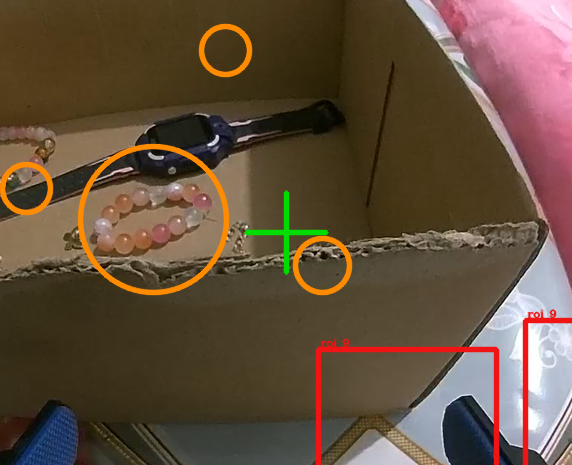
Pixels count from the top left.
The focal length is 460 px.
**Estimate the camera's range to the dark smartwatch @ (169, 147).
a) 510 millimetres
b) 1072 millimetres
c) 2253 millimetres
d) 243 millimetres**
d)

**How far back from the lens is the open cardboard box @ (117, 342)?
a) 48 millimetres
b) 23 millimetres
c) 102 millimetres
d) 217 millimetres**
c)

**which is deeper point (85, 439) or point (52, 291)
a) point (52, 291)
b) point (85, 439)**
b)

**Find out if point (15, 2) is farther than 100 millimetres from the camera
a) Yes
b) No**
a)

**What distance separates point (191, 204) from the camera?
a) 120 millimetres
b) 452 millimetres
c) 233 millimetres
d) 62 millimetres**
c)

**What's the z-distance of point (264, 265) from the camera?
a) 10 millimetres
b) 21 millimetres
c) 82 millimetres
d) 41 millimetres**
c)

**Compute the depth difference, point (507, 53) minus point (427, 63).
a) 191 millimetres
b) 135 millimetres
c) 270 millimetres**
a)

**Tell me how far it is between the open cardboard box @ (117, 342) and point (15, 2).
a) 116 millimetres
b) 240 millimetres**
b)

